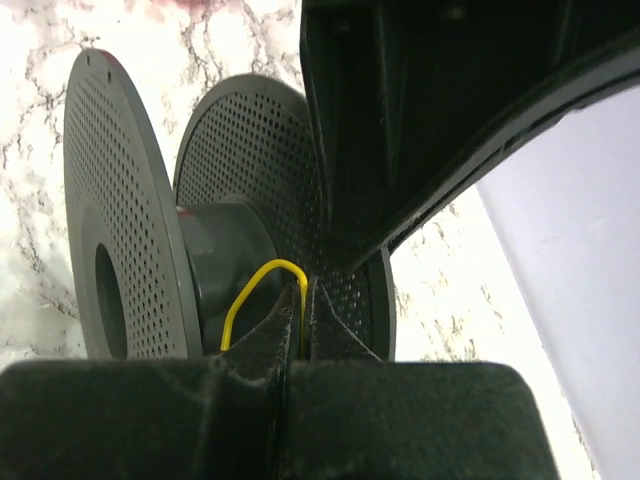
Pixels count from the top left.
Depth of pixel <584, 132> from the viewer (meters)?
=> 0.479 meters
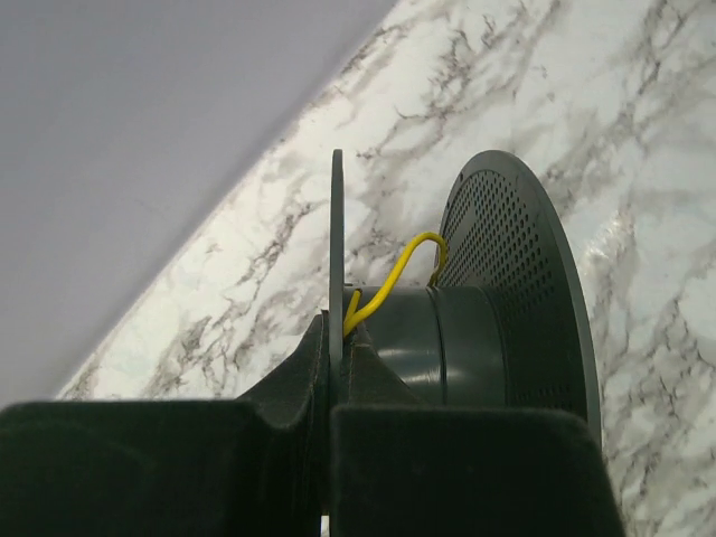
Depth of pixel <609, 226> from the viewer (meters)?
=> 0.327 meters
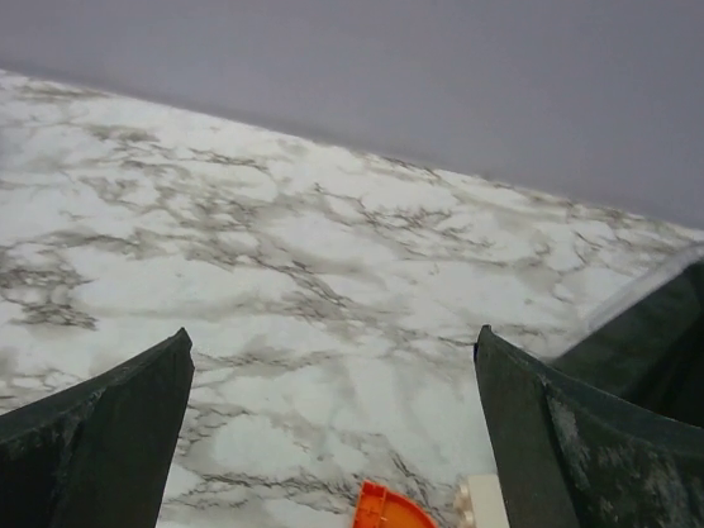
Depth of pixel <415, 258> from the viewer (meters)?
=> 0.471 meters
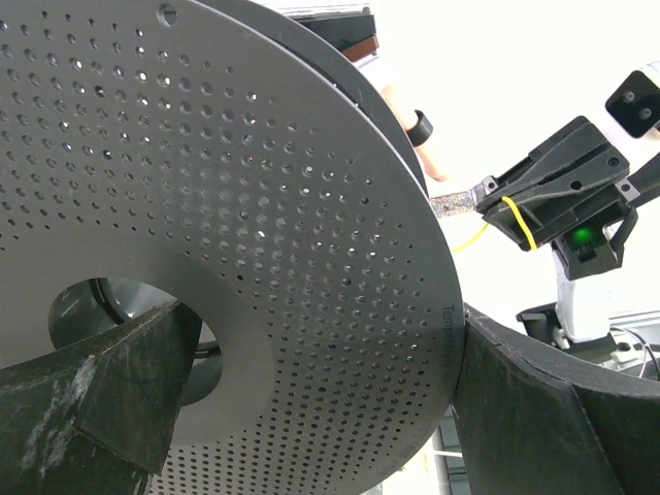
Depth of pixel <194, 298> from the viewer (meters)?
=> 0.113 meters
